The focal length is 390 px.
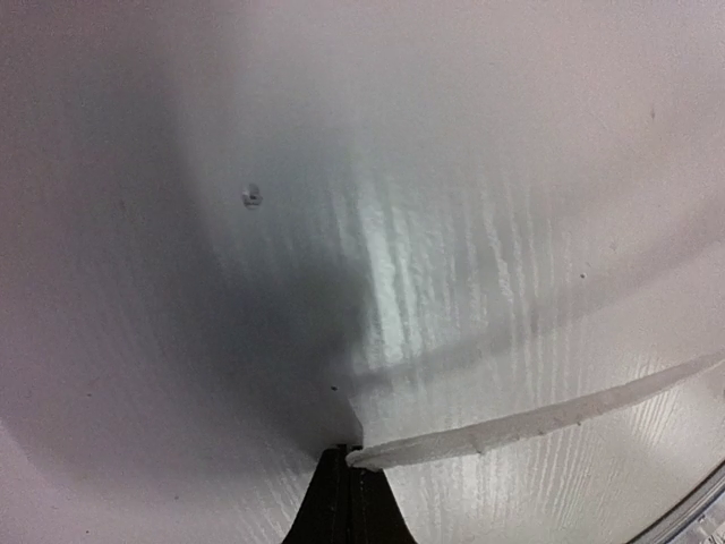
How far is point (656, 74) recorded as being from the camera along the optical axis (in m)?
0.078

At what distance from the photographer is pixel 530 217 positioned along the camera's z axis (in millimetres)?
84

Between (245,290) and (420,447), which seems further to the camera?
(420,447)

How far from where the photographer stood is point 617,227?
91 mm

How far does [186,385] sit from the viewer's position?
8.1 centimetres

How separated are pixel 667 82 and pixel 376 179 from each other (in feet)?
0.318

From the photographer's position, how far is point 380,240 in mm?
78

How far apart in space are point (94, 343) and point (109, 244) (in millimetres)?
25

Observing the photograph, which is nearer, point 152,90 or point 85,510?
point 152,90

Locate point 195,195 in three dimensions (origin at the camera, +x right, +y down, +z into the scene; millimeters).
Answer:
(-30, -13, 68)

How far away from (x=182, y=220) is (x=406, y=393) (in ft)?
0.217

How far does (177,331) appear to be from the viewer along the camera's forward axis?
0.076 m

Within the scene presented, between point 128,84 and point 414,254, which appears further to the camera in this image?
point 414,254

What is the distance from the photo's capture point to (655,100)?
3.16 inches

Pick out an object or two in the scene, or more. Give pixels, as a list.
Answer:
- flat white lace [532, 422]

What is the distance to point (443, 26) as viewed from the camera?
6.6cm

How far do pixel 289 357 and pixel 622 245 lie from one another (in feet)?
0.316

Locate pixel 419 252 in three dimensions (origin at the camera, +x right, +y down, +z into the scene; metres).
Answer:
(0.014, -0.003, 0.081)
